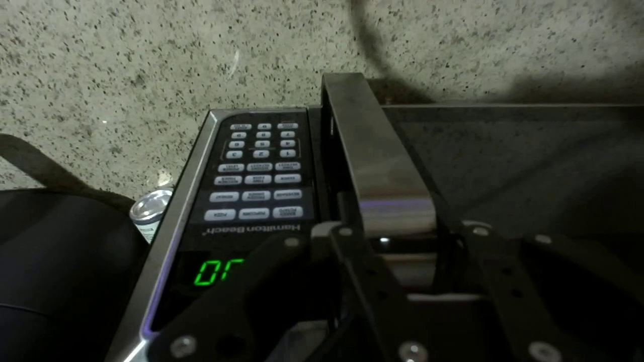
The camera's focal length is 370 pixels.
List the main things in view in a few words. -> Microwave, handle, can, speckled countertop, gripper parts
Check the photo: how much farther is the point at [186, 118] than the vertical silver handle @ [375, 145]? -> 17.8 cm
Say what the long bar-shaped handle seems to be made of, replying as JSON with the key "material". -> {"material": "metal"}
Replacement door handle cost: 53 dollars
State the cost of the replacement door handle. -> 53 dollars
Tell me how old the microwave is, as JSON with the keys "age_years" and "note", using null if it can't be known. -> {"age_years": null, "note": "The photo can't show how old it is."}
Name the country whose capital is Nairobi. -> Kenya
